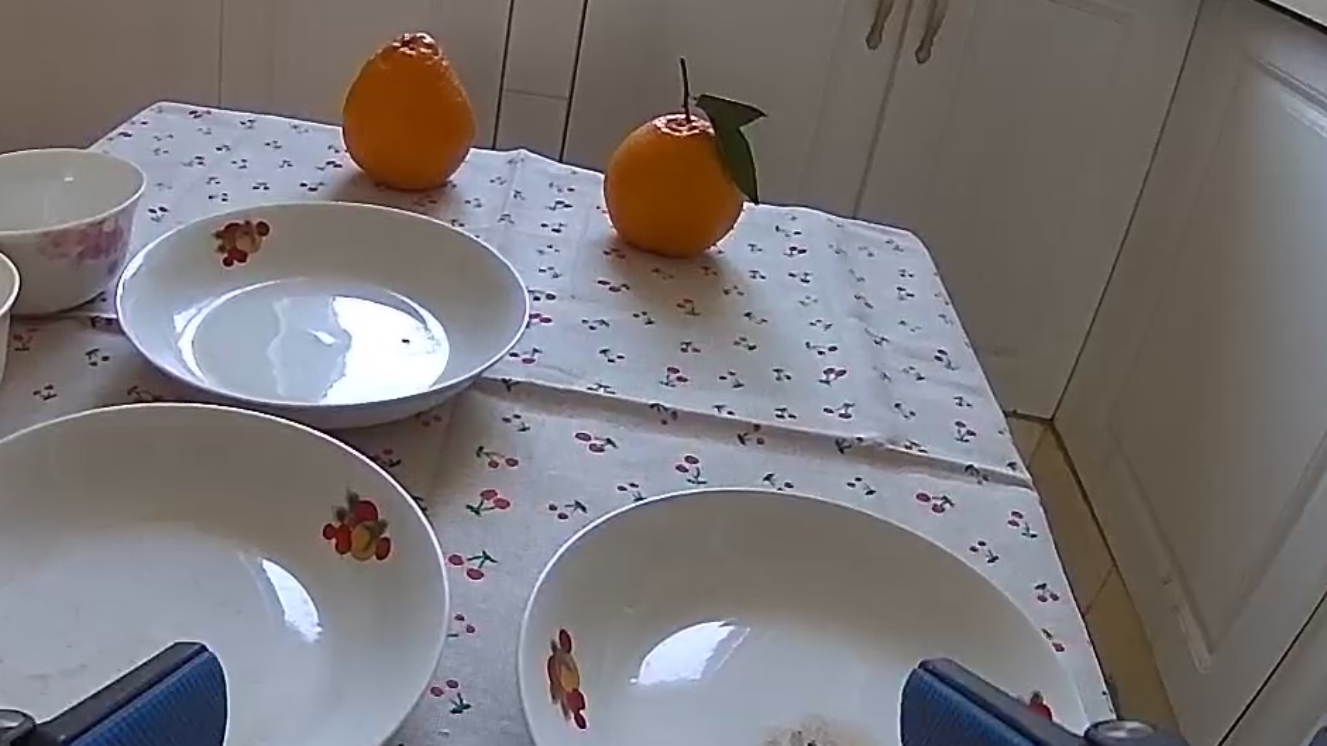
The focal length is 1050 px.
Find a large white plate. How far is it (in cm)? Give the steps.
Location: (316, 312)
Endpoints: (119, 315), (525, 315)
Size in pixels = 525 - 119 = 406 px
Physical size ≈ 17.9 cm
Distance = focal length · physical size / size in pixels = 1050 · 17.9 / 406 = 46.3 cm
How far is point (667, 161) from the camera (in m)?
0.58
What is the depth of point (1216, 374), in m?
1.00
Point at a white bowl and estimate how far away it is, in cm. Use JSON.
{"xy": [50, 241], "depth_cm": 41.4}
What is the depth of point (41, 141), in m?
1.34
